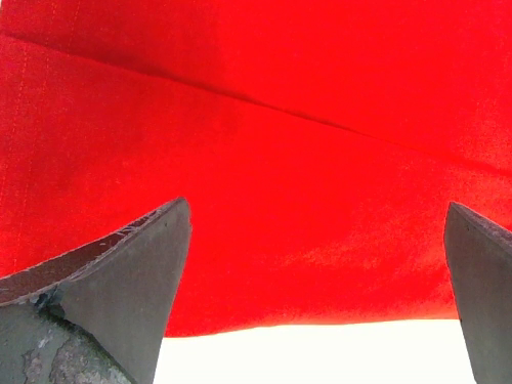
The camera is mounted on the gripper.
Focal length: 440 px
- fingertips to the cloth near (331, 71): 8.6 centimeters
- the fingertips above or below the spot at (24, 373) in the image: above
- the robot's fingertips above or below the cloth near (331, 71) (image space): below
